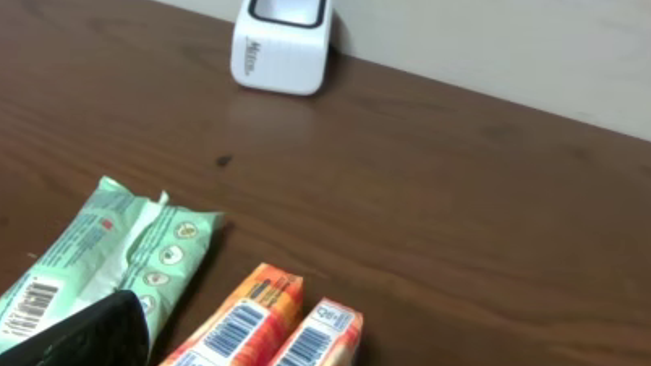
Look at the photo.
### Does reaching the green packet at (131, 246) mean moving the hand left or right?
Left

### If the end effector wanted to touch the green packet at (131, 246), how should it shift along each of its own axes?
Left: 14.7 cm, down: 9.8 cm and forward: 16.1 cm

